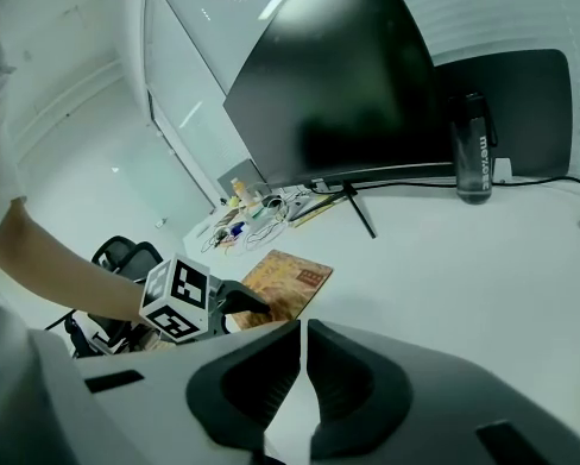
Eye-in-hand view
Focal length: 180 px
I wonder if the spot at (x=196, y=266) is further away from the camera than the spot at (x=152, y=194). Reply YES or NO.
NO

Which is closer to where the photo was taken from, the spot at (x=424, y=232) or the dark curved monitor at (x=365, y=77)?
the dark curved monitor at (x=365, y=77)

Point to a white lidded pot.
no white lidded pot in view

